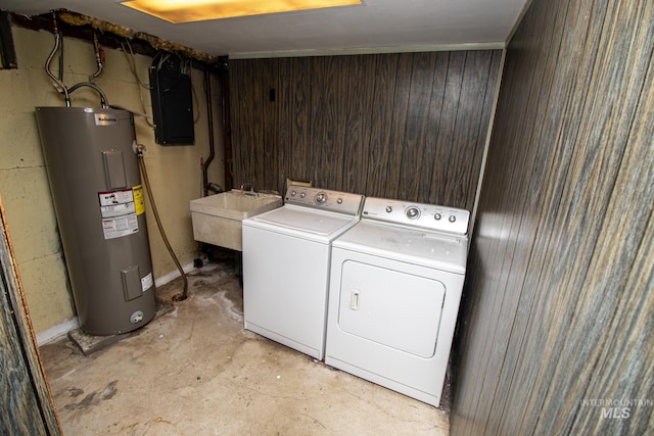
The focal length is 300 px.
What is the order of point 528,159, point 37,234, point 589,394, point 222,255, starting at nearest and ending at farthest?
1. point 589,394
2. point 528,159
3. point 37,234
4. point 222,255

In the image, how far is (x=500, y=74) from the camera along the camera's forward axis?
6.28ft

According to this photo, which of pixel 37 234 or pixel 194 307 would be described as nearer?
pixel 37 234

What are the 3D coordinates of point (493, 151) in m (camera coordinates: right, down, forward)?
(0.98, -0.39, 1.79)

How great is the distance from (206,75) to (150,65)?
0.53 metres

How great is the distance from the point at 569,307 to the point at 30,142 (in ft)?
8.90

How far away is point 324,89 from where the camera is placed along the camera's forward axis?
7.90 feet

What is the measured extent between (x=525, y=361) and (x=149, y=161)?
290cm

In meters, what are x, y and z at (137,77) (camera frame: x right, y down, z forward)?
(-1.52, -1.13, 2.43)

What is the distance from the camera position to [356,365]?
1969mm

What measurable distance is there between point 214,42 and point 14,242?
190 cm

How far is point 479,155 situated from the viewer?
6.79 feet

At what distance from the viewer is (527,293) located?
0.74 metres

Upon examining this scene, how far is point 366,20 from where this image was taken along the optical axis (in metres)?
1.68

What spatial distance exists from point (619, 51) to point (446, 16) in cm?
135

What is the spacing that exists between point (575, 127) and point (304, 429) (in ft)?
5.82

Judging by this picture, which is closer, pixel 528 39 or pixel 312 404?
pixel 528 39

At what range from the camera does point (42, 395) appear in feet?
1.89

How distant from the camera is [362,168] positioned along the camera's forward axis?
2416 mm

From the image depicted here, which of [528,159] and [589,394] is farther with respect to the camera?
[528,159]

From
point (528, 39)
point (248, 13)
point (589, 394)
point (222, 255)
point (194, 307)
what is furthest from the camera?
point (222, 255)

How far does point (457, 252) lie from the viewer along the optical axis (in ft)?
5.95

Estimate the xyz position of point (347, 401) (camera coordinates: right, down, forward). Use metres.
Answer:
(0.12, 1.10, 1.80)
